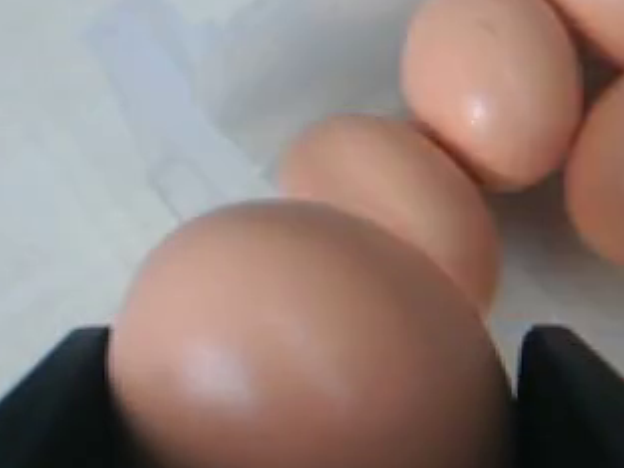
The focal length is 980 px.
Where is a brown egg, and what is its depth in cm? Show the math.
Position in the image: (314, 394)
Edges: (130, 457), (504, 372)
Span in the image = √((504 − 130)² + (457 − 372)²) = 384 px
Actual span ≈ 4.1 cm
Distance from the camera = focal length × actual span ÷ span in the image = 980 × 4.1 ÷ 384 = 10.5 cm
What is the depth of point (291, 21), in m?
0.247
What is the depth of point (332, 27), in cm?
25.3
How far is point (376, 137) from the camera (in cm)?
21.7
